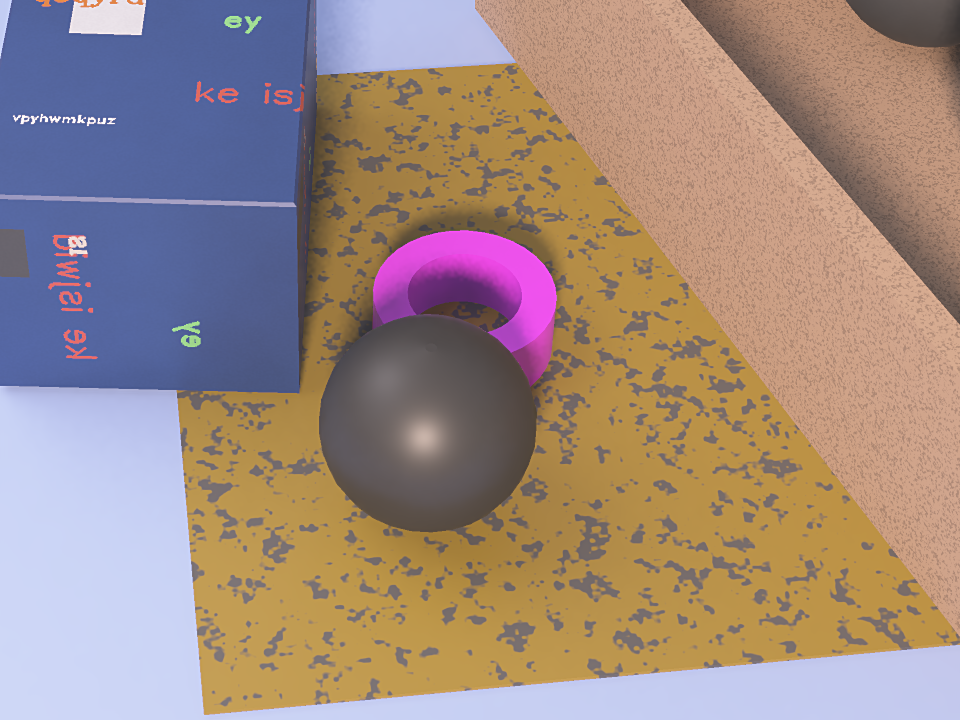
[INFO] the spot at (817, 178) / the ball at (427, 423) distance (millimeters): 123
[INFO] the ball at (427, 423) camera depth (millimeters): 623
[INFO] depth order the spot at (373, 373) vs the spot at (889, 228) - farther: spot at (889, 228)
